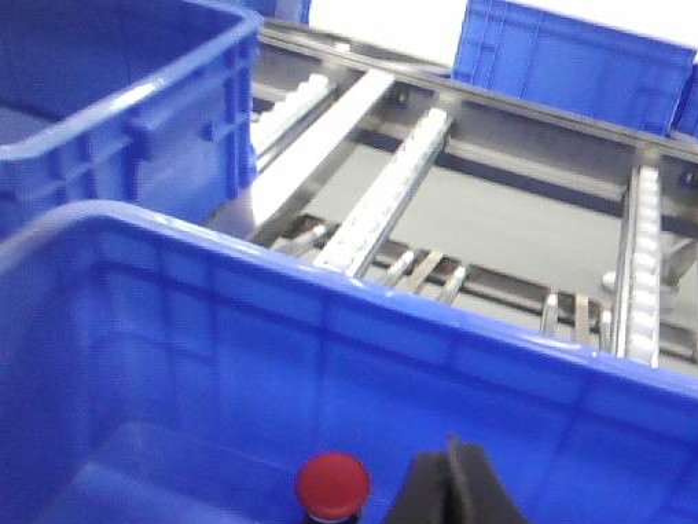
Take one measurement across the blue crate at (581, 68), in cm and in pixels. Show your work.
Physical size ≈ 42.8 cm
Edges: (460, 37), (681, 93)
Size in pixels = √((681 - 460)² + (93 - 37)²) = 228 px
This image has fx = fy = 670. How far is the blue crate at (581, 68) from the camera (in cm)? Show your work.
Depth = focal length · physical size / size in pixels = 670 · 42.8 / 228 = 125.8 cm
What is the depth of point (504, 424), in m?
0.366
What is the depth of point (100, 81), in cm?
69.0
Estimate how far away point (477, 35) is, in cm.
128.9
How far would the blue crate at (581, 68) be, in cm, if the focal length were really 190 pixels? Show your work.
Depth = focal length · physical size / size in pixels = 190 · 42.8 / 228 = 35.7 cm
